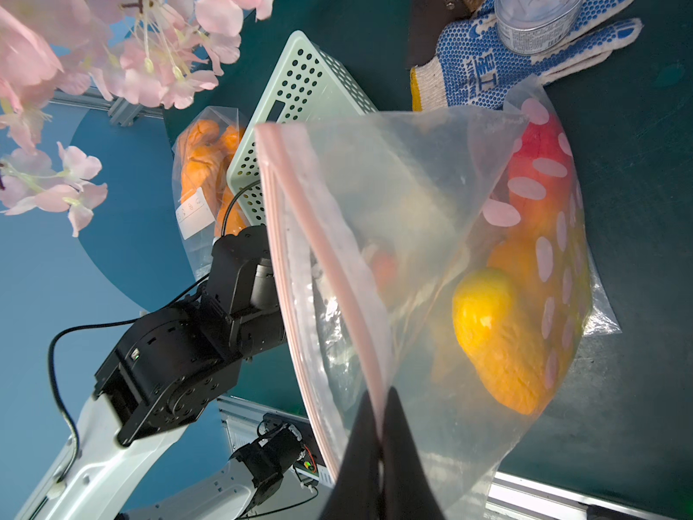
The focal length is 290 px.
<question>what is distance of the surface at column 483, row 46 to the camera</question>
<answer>I'd say 0.29 m.</answer>
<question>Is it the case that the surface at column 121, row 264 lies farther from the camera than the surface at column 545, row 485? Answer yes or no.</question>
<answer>yes</answer>
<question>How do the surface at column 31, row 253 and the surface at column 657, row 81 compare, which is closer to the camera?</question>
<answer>The surface at column 657, row 81, by the look of it.</answer>
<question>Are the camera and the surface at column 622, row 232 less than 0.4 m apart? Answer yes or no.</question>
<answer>yes</answer>
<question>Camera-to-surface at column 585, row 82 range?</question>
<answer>It's 0.25 m away.</answer>
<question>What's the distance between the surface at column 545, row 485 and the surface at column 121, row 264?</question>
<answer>Estimated: 0.88 m.</answer>
